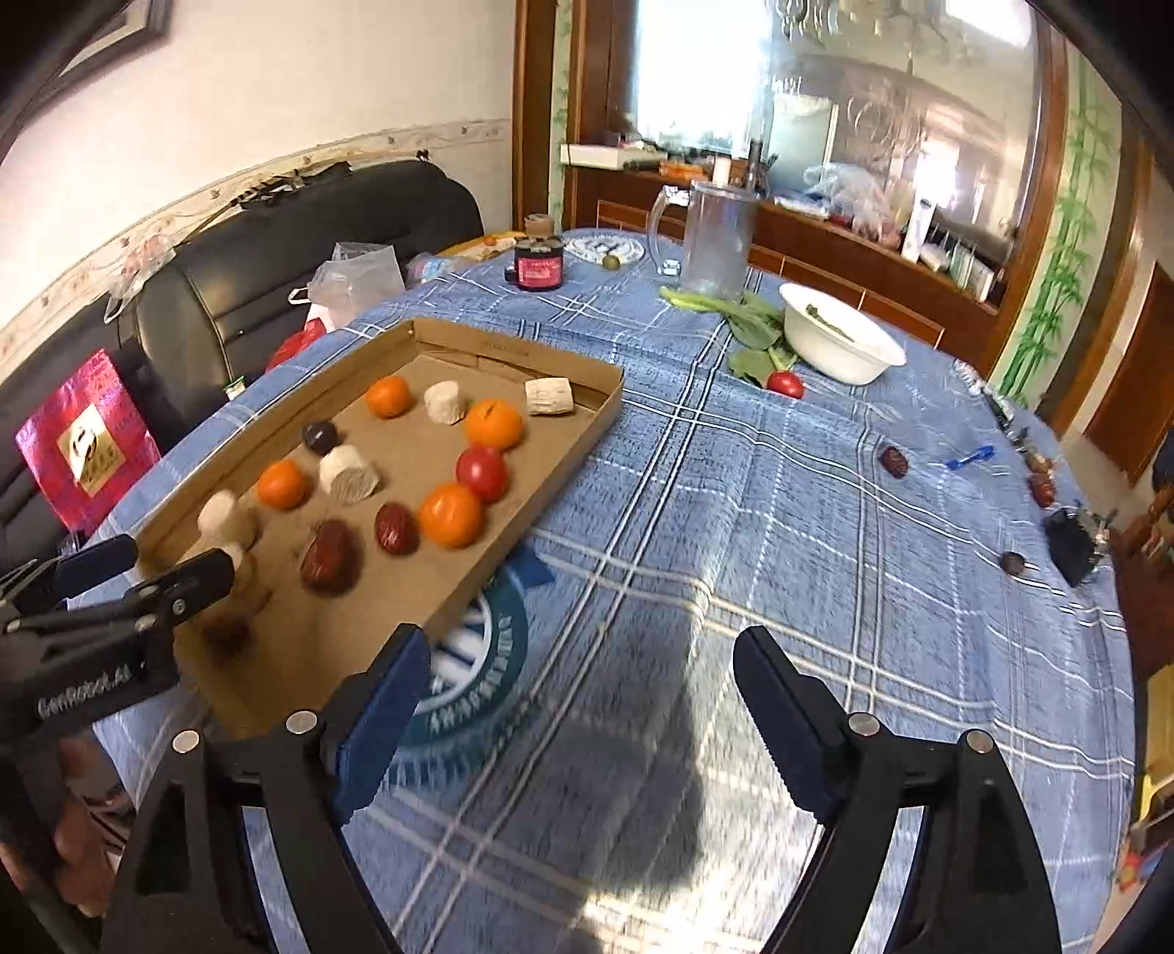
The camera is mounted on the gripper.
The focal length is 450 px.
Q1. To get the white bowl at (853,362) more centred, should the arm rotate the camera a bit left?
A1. no

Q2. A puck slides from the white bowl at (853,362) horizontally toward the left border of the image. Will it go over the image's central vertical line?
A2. yes

